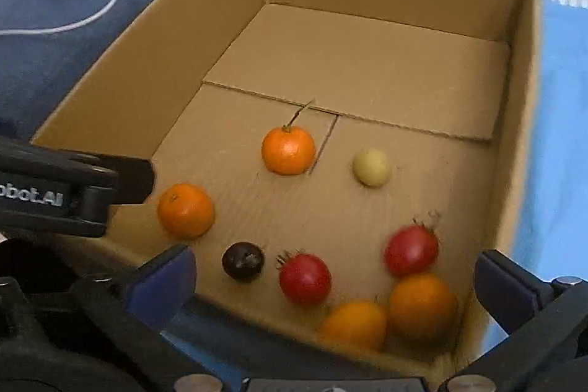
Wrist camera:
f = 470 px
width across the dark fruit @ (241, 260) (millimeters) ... 26
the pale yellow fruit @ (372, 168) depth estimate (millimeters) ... 324
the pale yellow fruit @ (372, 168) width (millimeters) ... 28
